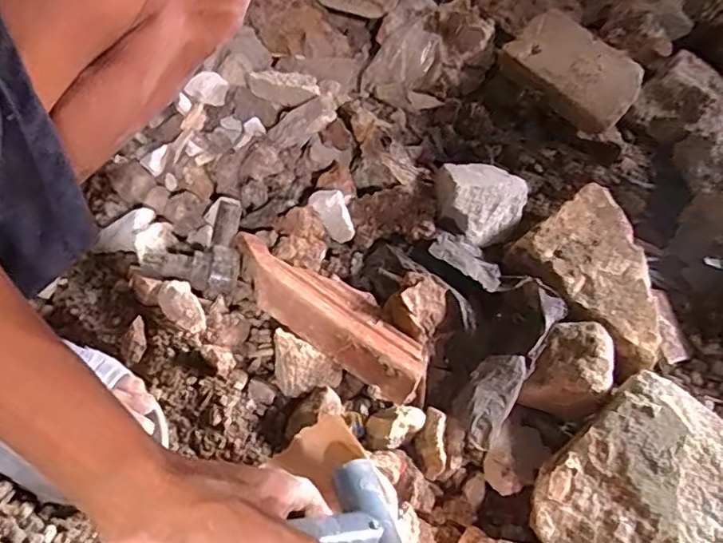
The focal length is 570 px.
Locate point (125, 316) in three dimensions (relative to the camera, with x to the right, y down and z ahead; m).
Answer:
(-0.215, 0.041, 0.519)

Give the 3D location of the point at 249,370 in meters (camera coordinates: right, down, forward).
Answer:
(-0.100, 0.089, 0.508)

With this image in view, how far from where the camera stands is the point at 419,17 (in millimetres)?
762

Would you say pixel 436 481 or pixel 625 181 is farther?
pixel 625 181

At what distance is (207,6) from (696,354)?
24.18 inches

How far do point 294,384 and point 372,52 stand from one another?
50.9cm

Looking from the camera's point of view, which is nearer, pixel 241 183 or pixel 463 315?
pixel 463 315

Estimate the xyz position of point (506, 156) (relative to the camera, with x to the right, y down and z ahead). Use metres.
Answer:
(0.179, -0.142, 0.704)

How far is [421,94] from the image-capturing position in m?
0.729

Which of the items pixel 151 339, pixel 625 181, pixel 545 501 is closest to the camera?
pixel 545 501

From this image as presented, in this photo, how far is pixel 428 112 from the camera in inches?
28.22

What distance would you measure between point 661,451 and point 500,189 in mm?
270

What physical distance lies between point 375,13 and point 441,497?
1.941 feet

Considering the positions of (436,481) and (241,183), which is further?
(241,183)

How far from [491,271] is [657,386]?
176 millimetres

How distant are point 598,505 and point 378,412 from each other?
0.617ft

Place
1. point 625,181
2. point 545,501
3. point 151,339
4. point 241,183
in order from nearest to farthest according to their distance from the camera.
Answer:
point 545,501 < point 151,339 < point 241,183 < point 625,181

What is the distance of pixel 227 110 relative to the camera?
0.630 meters

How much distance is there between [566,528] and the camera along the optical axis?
1.458 ft

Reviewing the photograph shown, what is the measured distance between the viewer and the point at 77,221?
13.25 inches

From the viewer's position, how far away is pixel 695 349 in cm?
64.6

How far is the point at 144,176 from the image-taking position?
59.9 cm

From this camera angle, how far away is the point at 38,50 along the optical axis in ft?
1.016
